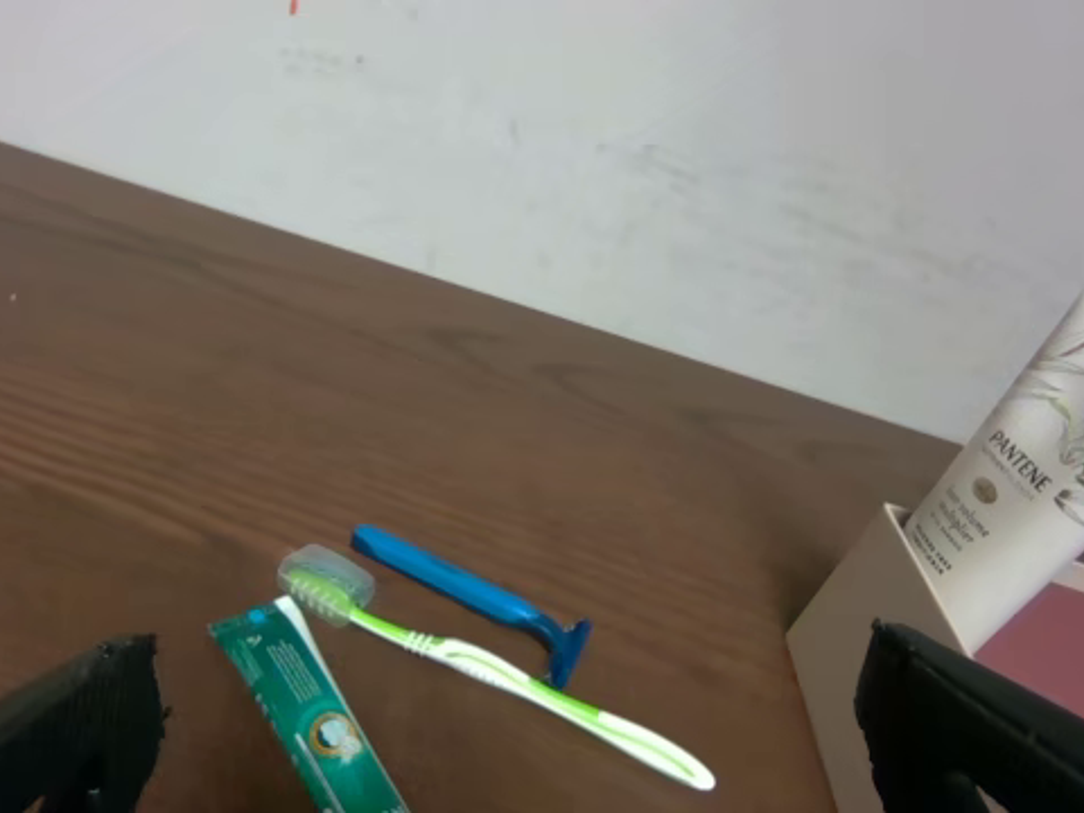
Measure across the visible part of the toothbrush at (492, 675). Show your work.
True size: about 18.4 cm
Endpoints: (283, 579), (712, 776)
Apparent size = sqrt((712 - 283)^2 + (776 - 579)^2) = 472 px
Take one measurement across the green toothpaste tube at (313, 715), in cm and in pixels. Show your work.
True size: about 2.4 cm
Endpoints: (277, 736), (344, 699)
Apparent size = sqrt((344 - 277)^2 + (736 - 699)^2) = 77 px
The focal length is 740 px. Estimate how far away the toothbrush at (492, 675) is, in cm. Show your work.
Distance from the camera = focal length * true size / apparent size = 740 * 18.4 / 472 = 28.8 cm
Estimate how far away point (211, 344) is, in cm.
43.7
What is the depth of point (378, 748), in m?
0.258
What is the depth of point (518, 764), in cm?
26.9
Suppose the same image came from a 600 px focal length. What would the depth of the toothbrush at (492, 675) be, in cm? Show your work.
Distance from the camera = focal length * true size / apparent size = 600 * 18.4 / 472 = 23.4 cm
